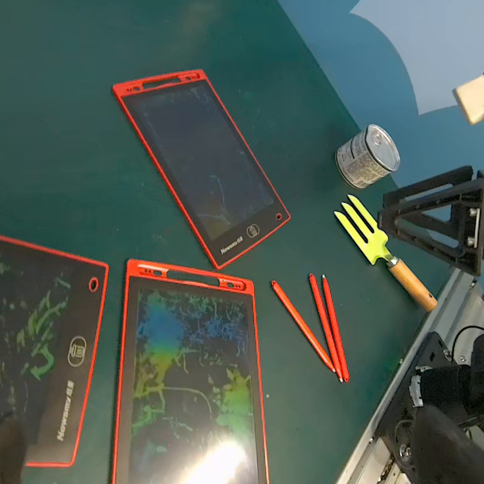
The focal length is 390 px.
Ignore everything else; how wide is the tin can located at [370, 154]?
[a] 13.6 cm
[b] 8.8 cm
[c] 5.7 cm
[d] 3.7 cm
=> b
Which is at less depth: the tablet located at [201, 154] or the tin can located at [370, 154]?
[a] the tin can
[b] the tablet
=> b
